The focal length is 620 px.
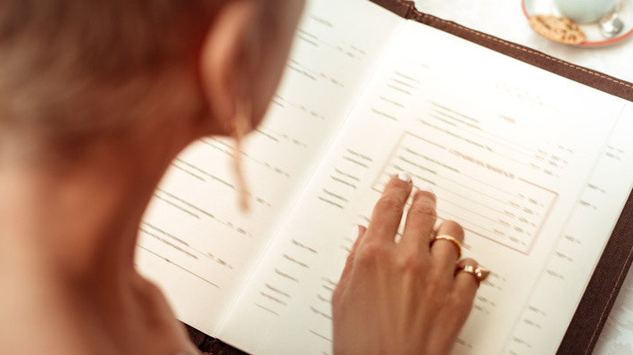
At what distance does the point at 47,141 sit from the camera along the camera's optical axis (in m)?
0.28

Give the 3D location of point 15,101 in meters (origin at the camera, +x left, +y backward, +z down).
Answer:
(0.13, -0.26, -0.03)

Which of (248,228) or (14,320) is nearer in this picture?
(14,320)

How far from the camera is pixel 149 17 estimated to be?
25 cm

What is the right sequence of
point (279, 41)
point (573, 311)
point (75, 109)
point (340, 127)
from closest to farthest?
point (75, 109) → point (279, 41) → point (573, 311) → point (340, 127)

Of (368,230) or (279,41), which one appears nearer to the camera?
(279,41)

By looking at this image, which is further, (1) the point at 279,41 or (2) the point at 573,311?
(2) the point at 573,311

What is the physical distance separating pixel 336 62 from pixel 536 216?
26cm

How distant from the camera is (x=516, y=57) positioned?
654 mm

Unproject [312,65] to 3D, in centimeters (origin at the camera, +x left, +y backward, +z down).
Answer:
(0, -67, -12)

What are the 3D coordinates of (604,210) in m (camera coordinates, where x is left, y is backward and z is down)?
(-0.26, -0.56, 0.03)

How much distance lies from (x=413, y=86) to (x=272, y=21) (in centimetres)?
35

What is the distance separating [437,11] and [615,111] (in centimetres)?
24

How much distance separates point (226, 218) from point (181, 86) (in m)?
0.32

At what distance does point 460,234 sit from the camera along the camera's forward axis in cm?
54

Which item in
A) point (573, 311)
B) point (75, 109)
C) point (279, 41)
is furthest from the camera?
point (573, 311)

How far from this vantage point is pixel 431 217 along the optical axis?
0.55 meters

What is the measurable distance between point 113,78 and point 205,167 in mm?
376

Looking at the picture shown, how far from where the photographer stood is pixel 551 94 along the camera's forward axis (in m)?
0.63

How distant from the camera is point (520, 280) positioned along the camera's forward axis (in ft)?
1.77

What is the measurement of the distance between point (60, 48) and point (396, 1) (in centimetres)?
51

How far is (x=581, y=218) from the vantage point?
56cm

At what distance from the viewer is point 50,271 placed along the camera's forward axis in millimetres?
311
